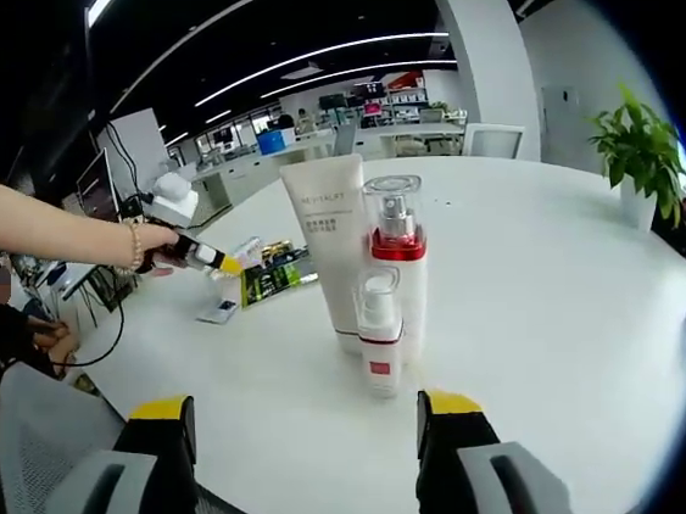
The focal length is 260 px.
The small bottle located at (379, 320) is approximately 0.029 metres in width.
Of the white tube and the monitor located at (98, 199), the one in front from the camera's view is the white tube.
